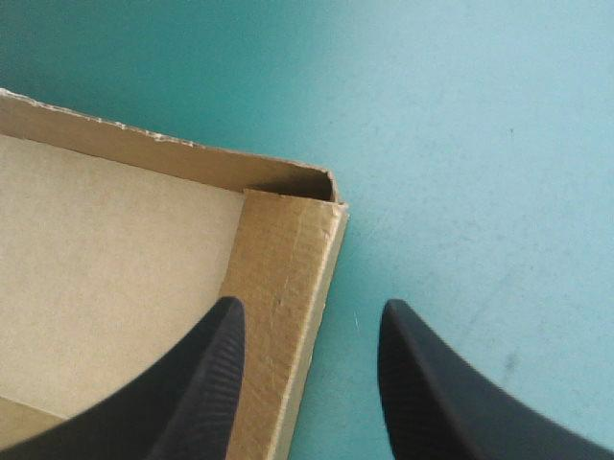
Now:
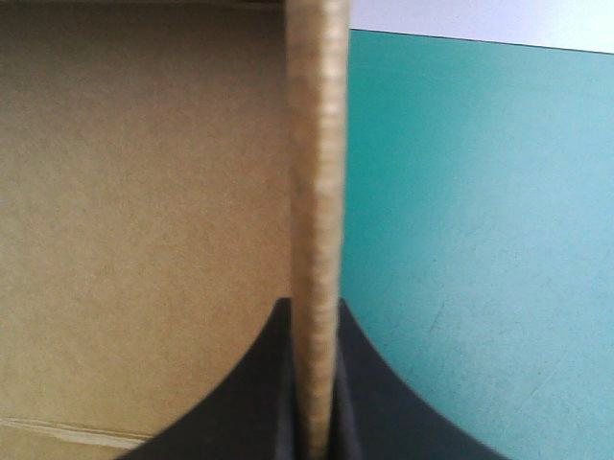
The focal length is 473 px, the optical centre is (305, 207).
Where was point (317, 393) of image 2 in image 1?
moved
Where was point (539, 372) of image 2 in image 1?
[358, 232]
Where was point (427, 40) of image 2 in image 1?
out of view
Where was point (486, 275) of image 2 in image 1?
[309, 127]
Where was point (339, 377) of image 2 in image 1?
on the gripper
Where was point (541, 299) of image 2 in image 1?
[366, 151]
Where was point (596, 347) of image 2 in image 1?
[418, 201]
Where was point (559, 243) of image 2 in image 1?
[391, 82]
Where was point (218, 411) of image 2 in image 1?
on the gripper
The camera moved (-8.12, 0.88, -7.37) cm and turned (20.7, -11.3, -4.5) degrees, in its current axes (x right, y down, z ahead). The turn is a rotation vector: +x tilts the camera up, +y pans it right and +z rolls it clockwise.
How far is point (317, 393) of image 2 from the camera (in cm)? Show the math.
In image 1: it moved, so can't triangulate
Depth ~ 8.5 cm
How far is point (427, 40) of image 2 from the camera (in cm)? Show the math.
In image 1: out of view, so can't triangulate
Depth ~ 52.6 cm
